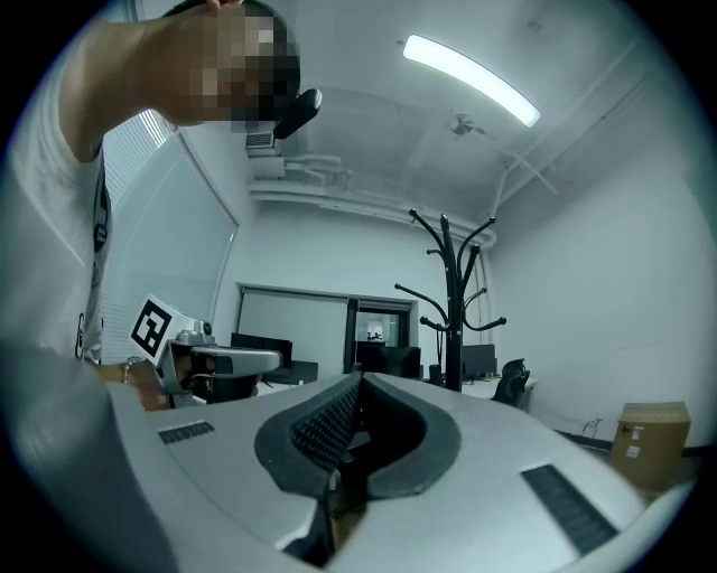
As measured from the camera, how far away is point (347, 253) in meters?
2.172

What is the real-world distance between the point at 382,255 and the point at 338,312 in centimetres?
95.2

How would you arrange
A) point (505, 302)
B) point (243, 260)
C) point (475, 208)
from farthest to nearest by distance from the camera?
point (475, 208), point (505, 302), point (243, 260)

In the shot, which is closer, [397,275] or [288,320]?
[288,320]

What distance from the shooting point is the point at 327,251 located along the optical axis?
6.983 ft

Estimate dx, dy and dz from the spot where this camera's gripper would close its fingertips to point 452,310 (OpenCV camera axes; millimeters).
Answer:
(277, 18, 364)

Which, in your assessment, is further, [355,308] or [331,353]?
[355,308]

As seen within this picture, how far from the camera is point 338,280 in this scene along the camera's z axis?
206.6 centimetres

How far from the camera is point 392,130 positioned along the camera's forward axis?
164.5 cm

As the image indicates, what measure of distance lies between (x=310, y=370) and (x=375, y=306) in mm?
1118

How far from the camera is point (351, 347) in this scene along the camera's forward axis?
209.5cm

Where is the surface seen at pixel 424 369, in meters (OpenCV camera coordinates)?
(0.794, 1.060, 1.963)

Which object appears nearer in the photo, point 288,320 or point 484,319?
point 288,320

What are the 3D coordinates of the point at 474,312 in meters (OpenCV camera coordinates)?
(1.761, 0.407, 2.351)

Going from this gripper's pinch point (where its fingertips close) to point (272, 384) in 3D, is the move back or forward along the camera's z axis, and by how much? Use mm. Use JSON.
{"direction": "forward", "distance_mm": 1332}

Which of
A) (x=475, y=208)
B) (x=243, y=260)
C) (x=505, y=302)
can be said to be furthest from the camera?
(x=475, y=208)

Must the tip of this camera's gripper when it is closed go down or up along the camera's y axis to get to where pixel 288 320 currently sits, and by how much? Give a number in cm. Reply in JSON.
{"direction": "down", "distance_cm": 35.6}

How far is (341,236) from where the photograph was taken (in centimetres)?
221.2

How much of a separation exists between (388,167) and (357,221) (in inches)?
35.49

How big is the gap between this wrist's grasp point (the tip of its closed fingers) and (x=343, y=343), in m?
2.011

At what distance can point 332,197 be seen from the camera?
1.937m

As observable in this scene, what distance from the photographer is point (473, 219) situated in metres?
2.588

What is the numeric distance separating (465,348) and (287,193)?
3.003m

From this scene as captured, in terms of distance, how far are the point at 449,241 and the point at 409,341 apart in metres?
1.967

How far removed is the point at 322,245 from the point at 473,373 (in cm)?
262.0

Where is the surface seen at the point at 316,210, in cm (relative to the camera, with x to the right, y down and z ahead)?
(-64.2, -108.1, 224.7)

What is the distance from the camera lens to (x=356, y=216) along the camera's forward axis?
92.05 inches
